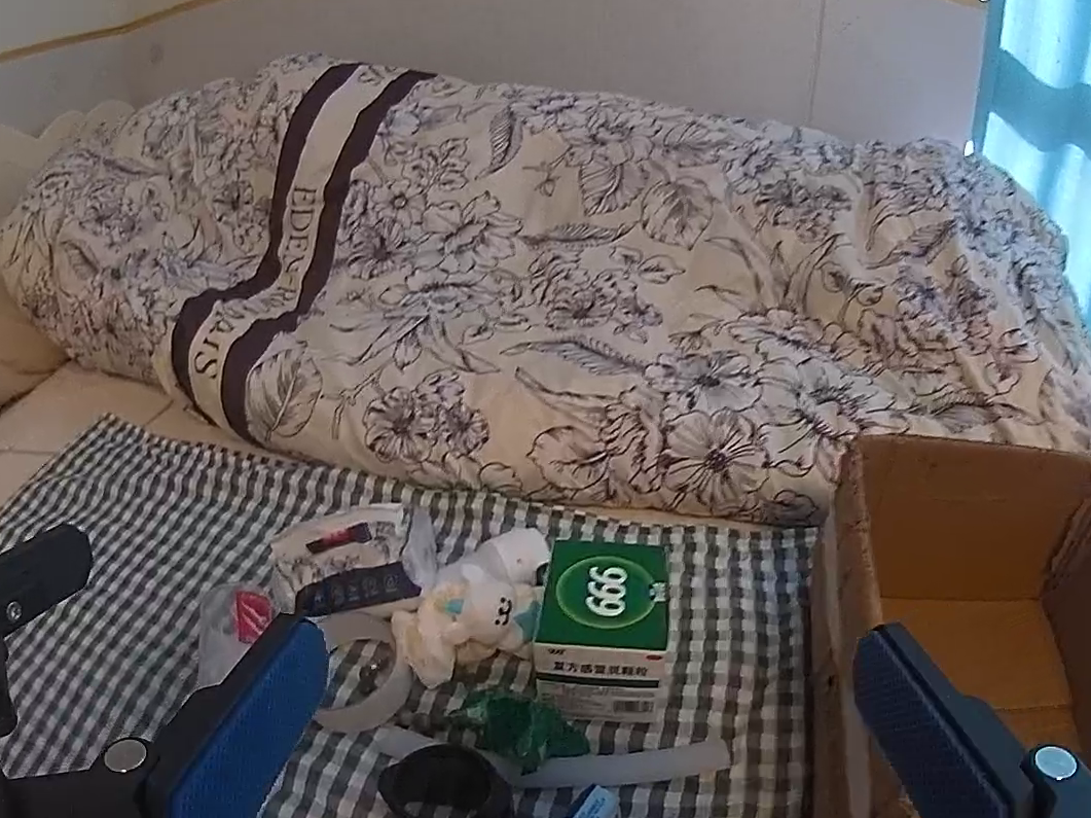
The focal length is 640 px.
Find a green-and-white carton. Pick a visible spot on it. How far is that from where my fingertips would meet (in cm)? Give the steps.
Where the fingertips would meet: at (597, 614), depth ≈ 12.9 cm
Green-and-white carton: at (602, 646), depth ≈ 33.8 cm
Forward = object depth - fingertip depth = 33.8 - 12.9 = 20.9 cm
Right of the fingertips ≈ 0.4 cm
Down from the fingertips ≈ 7.8 cm
Total distance = √(forward² + right² + down²) = √(20.9² + 0.4² + 7.8²) = 22.3 cm
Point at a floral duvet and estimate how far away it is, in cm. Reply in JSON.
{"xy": [573, 297], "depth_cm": 64.3}
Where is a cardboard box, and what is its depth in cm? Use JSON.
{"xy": [1030, 572], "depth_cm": 40.1}
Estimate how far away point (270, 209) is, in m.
0.755
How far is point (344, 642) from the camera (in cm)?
41.8
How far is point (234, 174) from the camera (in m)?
0.754
